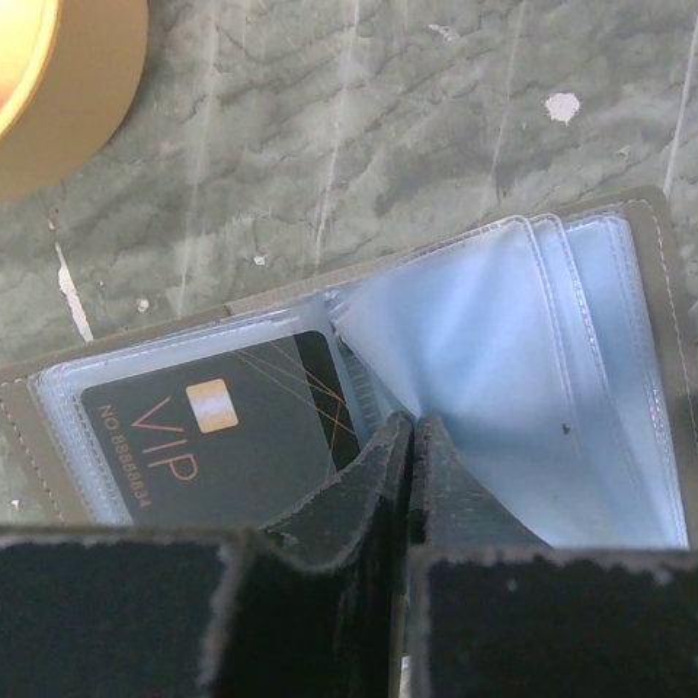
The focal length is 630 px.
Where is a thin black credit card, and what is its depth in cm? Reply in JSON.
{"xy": [223, 429], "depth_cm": 13.6}
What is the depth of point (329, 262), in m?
0.144
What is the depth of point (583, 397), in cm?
14.2
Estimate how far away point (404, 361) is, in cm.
13.8
